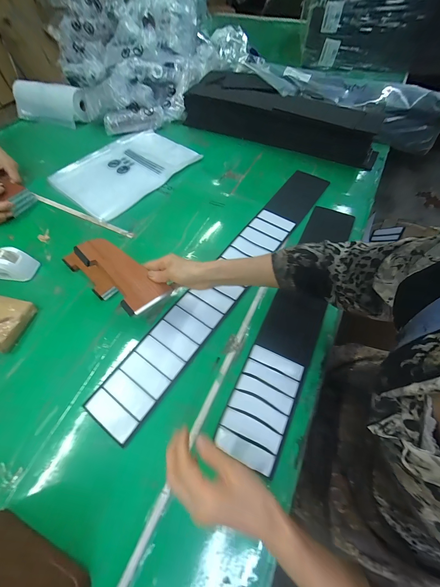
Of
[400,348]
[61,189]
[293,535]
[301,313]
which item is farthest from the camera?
[61,189]

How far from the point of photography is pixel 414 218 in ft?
5.051

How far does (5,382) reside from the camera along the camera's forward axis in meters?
0.411

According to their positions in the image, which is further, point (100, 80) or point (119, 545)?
point (100, 80)

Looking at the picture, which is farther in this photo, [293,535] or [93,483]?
[93,483]

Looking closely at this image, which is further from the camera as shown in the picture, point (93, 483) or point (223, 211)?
point (223, 211)

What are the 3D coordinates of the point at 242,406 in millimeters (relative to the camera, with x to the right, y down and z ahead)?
(35, 178, 376)

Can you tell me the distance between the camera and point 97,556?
297mm

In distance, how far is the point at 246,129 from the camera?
0.767 meters

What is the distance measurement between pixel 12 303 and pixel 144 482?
40.2cm

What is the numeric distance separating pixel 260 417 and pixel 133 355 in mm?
237

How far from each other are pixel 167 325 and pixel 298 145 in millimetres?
646

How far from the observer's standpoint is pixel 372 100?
2.256 feet

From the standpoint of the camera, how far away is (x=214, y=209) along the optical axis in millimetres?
609

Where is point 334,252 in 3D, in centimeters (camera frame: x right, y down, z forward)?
(16.4, -5.9, 34.2)

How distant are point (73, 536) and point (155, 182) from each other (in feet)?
2.399

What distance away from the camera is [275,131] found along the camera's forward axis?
715 mm

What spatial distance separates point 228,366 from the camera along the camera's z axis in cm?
40.8

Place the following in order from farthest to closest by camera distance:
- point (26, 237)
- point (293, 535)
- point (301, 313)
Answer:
point (26, 237) → point (301, 313) → point (293, 535)

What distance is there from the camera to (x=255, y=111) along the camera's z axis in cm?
70.7

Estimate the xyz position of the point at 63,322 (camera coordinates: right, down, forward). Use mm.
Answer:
(-303, 55, 462)

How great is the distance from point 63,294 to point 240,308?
1.185ft

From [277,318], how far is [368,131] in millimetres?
562
